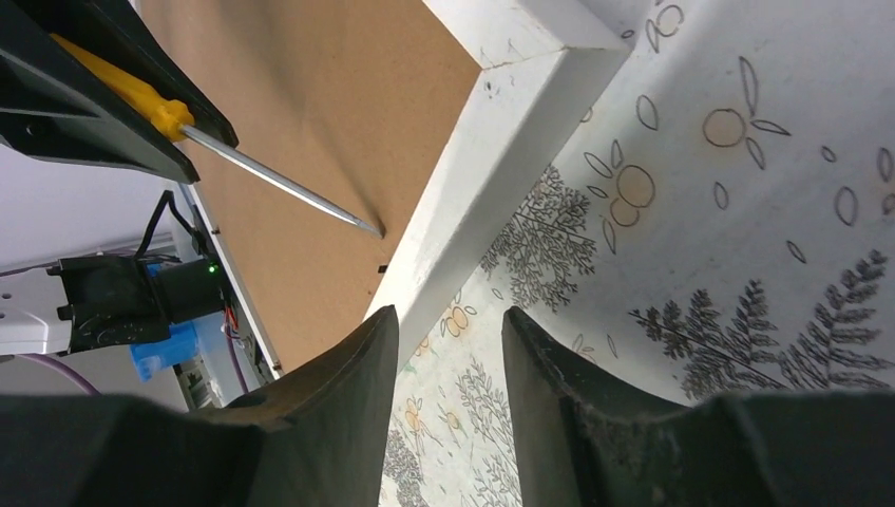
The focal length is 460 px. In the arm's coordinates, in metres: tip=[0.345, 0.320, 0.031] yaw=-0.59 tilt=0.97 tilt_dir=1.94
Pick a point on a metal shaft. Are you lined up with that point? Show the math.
Metal shaft: at (241, 158)
Where the gripper would land if it went straight down: (504, 292)
Gap right in the image ≈ -0.093 m
Gap up in the image ≈ 0.042 m
Image right, in the arm's axes = (cos(yaw), sin(yaw)) = (cos(-0.59), sin(-0.59)) = (0.831, -0.556)
Image up, in the arm's axes = (-sin(yaw), cos(yaw)) = (0.556, 0.831)
Move = gap right · image right + gap up · image up = -0.093 · (0.831, -0.556) + 0.042 · (0.556, 0.831) = (-0.054, 0.087) m
Goal = tip + move = (0.345, 0.320) + (-0.054, 0.087) = (0.291, 0.407) m
Length of the move = √((-0.054)² + 0.087²) = 0.102 m
Lined up (within 0.02 m)? 0.102 ≥ 0.02, so no
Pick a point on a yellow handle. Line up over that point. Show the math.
Yellow handle: at (166, 113)
Where the gripper would land if it went straight down: (504, 292)
Gap right in the image ≈ -0.113 m
Gap up in the image ≈ 0.061 m
Image right, in the arm's axes = (cos(yaw), sin(yaw)) = (cos(-0.59), sin(-0.59)) = (0.831, -0.556)
Image up, in the arm's axes = (-sin(yaw), cos(yaw)) = (0.556, 0.831)
Move = gap right · image right + gap up · image up = -0.113 · (0.831, -0.556) + 0.061 · (0.556, 0.831) = (-0.060, 0.114) m
Goal = tip + move = (0.345, 0.320) + (-0.060, 0.114) = (0.285, 0.434) m
Length of the move = √((-0.060)² + 0.114²) = 0.129 m
Already lined up (within 0.02 m)? 0.129 ≥ 0.02, so no
